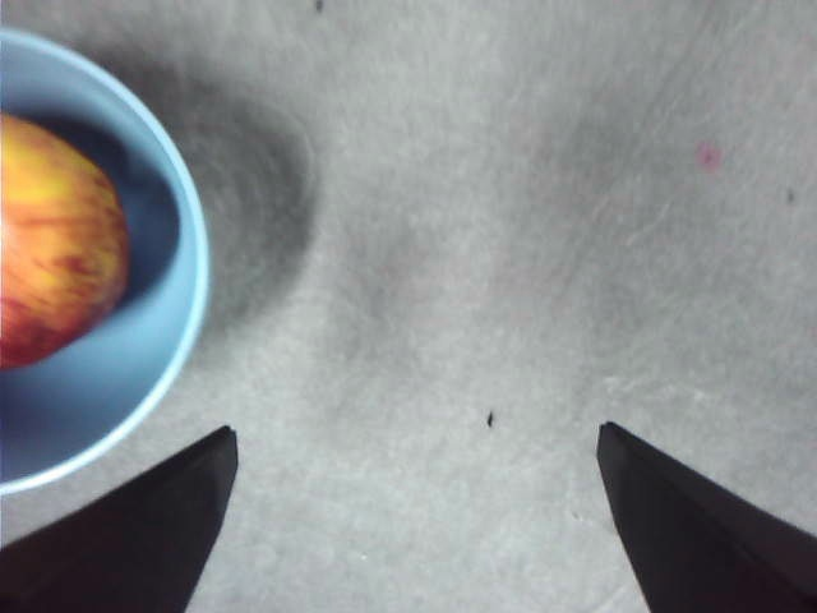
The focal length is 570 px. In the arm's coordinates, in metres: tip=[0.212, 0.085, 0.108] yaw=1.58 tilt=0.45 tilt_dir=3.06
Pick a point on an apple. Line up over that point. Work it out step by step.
Apple: pixel (50, 236)
Where the gripper would land: (408, 402)
Gap right in the picture ≈ -0.092 m
Gap up in the picture ≈ 0.046 m
Picture right, in the arm's axes = (cos(yaw), sin(yaw)) = (cos(1.58), sin(1.58)) = (-0.009, 1.000)
Picture up, in the arm's axes = (-sin(yaw), cos(yaw)) = (-1.000, -0.009)
Move = gap right · picture right + gap up · picture up = -0.092 · (-0.009, 1.000) + 0.046 · (-1.000, -0.009) = (-0.045, -0.092) m
Goal = tip + move = (0.212, 0.085) + (-0.045, -0.092) = (0.167, -0.007) m
Length of the move = √((-0.045)² + (-0.092)²) = 0.102 m
Lined up before moving (within 0.02 m)? 0.102 ≥ 0.02, so no
